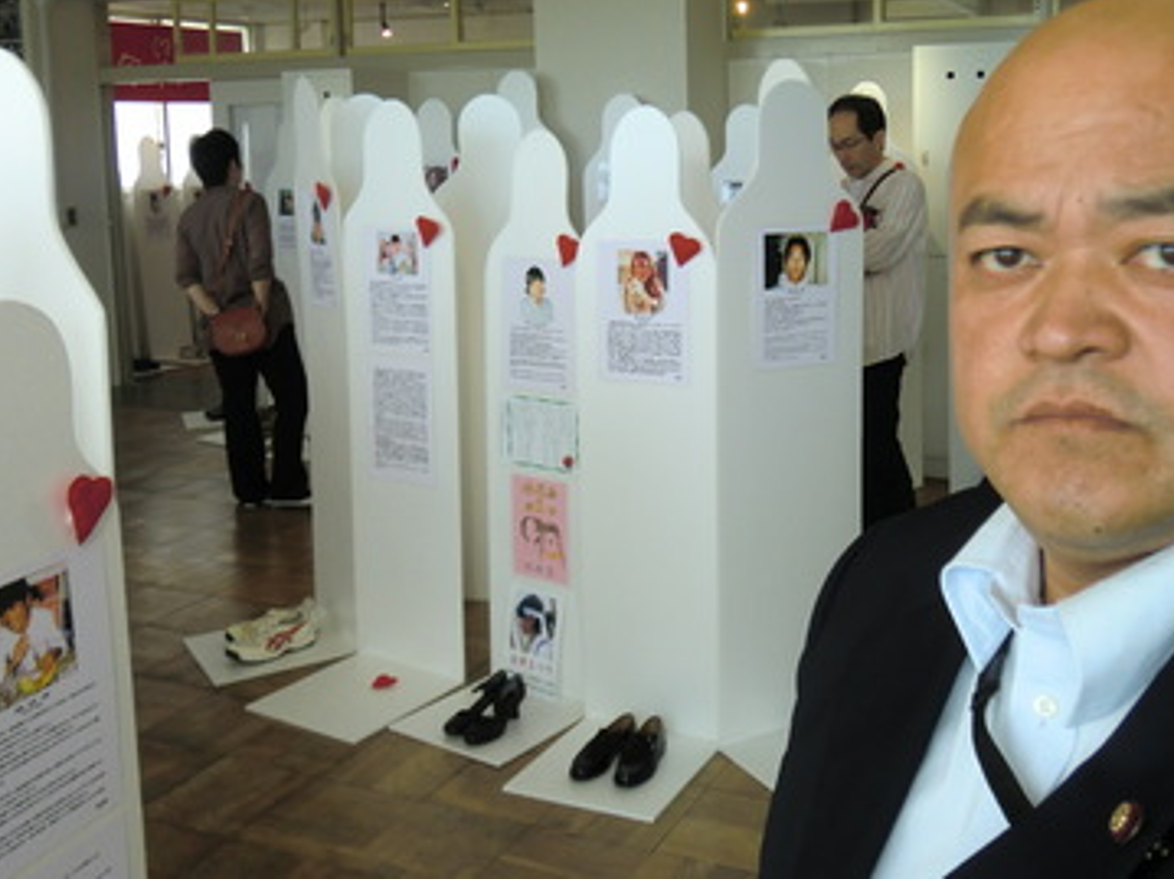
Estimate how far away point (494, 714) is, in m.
3.176
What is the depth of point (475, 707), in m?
3.220
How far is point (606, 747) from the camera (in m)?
3.014
